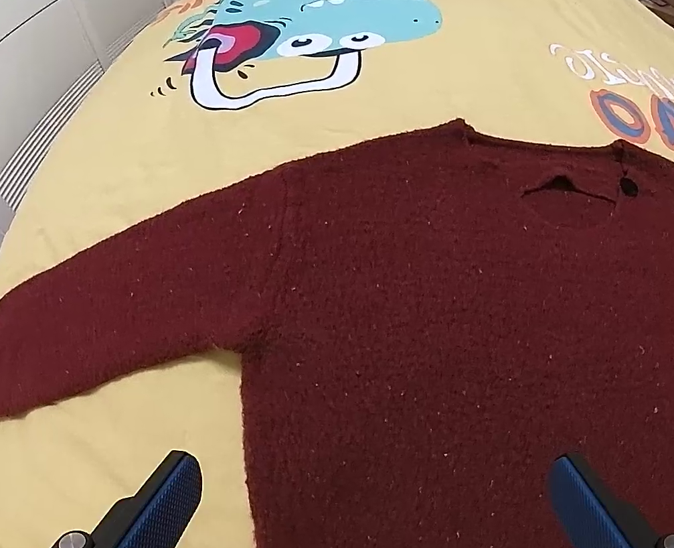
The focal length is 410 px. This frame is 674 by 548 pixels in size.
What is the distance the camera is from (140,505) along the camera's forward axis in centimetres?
7.8

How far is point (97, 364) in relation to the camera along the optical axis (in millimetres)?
272

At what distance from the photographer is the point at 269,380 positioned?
0.24m

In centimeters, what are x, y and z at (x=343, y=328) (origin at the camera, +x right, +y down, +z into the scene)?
(0.4, 3.3, 25.2)

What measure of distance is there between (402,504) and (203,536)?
0.404 feet

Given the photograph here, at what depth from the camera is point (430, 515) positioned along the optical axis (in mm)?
186

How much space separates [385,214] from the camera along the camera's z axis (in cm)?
29.6

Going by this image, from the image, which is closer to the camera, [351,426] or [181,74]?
[351,426]

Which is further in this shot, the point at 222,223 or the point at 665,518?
the point at 222,223

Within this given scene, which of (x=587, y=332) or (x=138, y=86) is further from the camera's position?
(x=138, y=86)

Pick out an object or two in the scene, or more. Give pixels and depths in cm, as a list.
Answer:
- dark red knitted sweater (470, 350): 23.1 cm
- yellow bed cover (470, 70): 47.3 cm

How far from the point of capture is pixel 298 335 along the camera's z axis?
25.2 centimetres

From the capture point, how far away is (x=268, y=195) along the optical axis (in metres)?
0.32

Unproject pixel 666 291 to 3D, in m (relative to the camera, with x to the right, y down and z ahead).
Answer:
(0.242, 0.004, 0.238)

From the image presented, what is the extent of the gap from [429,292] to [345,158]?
13.8 cm

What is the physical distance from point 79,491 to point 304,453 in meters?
0.18

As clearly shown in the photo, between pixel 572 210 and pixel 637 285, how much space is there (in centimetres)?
7.6

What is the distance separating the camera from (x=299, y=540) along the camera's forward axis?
19.2 cm
